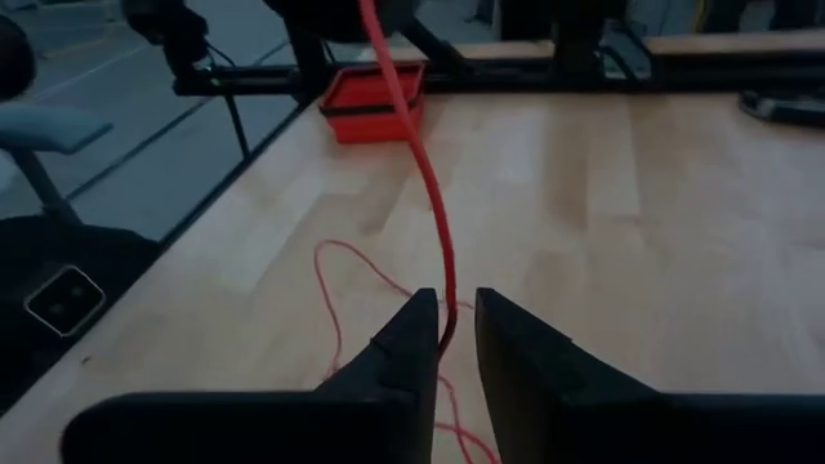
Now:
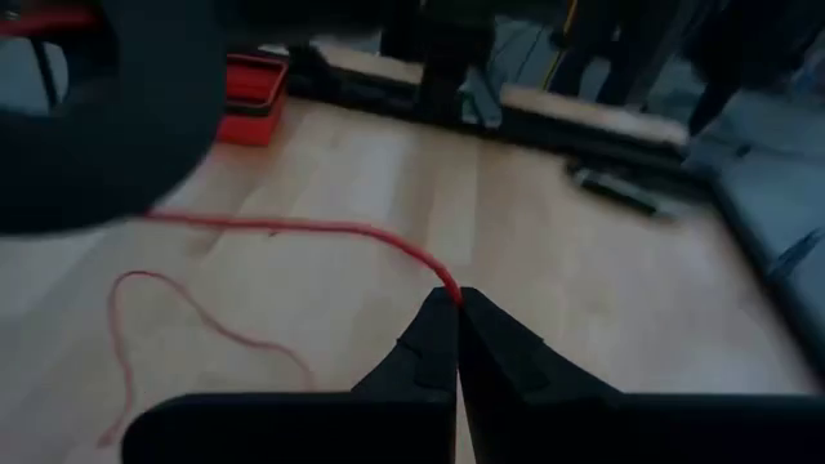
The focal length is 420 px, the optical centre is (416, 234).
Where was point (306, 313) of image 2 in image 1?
[475, 273]
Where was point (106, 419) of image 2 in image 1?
[322, 364]
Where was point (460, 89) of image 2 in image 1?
[601, 46]
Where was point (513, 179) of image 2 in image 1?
[675, 127]
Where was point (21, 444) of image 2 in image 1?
[268, 381]
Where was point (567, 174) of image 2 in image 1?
[745, 109]
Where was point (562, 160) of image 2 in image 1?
[734, 97]
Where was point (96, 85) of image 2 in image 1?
moved
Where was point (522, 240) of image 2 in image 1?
[699, 184]
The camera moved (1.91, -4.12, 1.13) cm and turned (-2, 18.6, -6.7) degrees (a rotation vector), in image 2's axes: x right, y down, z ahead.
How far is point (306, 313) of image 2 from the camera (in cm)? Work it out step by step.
In image 1: (475, 273)
Lens distortion: small
Without the rotation = (475, 273) rotated by (2, -18.6, 6.7) degrees = (334, 257)
Disparity in y = 257 - 313 = -56 px
Pixels from centre = 257 - 234 = 23 px
Depth = (focal length * move down - pixels from centre * move ahead) / disparity = (420 * (-4.12) - 23 * 1.13) / (-56) = (-1730.4 - 25.99) / (-56) = -1756.39 / (-56) = 31.4 cm
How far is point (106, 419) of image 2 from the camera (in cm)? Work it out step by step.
In image 1: (322, 364)
Lens distortion: small
Without the rotation = (322, 364) rotated by (2, -18.6, 6.7) degrees = (147, 344)
Disparity in y = 344 - 419 = -75 px
Pixels from centre = 344 - 234 = 110 px
Depth = (focal length * move down - pixels from centre * move ahead) / disparity = (420 * (-4.12) - 110 * 1.13) / (-75) = (-1730.4 - 124.3) / (-75) = -1854.7 / (-75) = 24.7 cm
